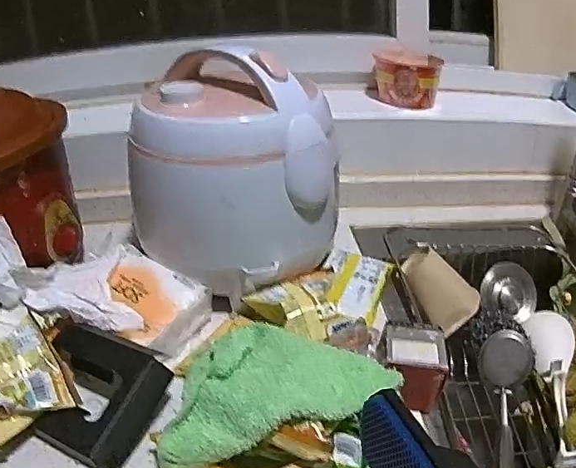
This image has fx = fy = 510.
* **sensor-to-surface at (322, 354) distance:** 13.9 inches
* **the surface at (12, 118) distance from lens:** 16.7 inches
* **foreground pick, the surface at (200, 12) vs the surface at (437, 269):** the surface at (437, 269)
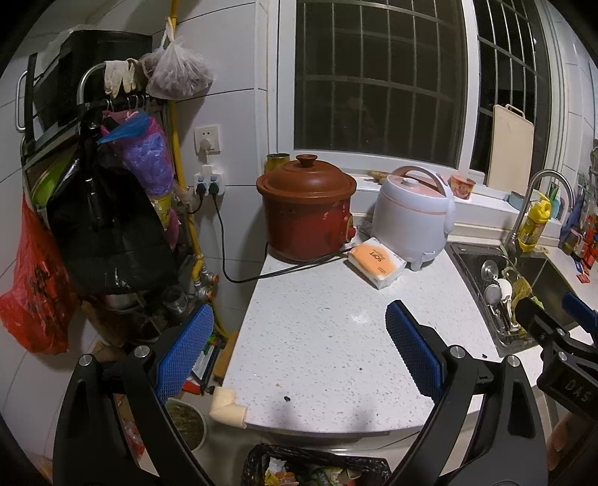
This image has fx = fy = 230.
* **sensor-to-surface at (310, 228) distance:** 18.9 inches
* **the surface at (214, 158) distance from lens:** 24.9 inches
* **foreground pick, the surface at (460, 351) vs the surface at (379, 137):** the surface at (460, 351)
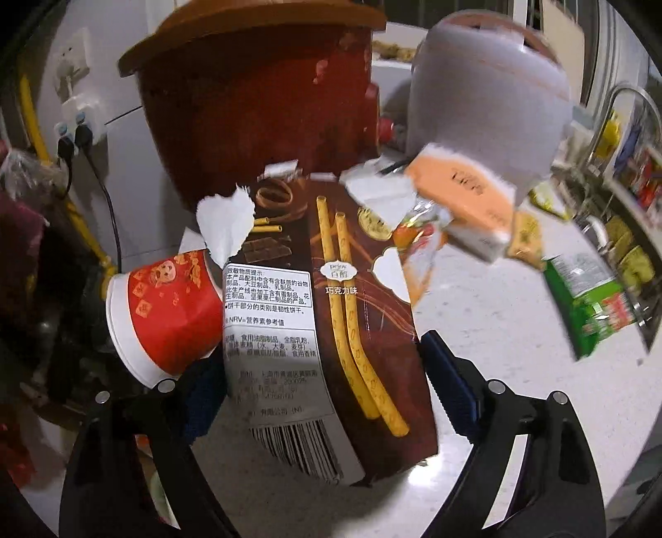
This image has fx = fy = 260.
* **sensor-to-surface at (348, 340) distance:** 3.7 inches
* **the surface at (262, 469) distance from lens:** 3.8 inches
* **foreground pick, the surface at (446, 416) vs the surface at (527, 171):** the surface at (446, 416)
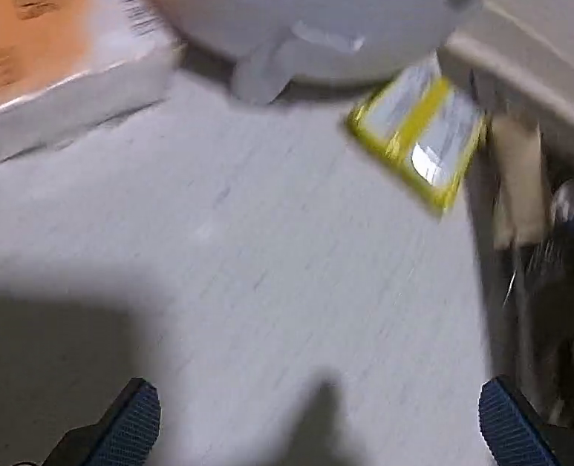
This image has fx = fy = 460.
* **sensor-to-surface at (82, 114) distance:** 6.6 inches
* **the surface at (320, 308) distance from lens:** 6.8 inches
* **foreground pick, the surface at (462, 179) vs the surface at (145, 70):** the surface at (145, 70)
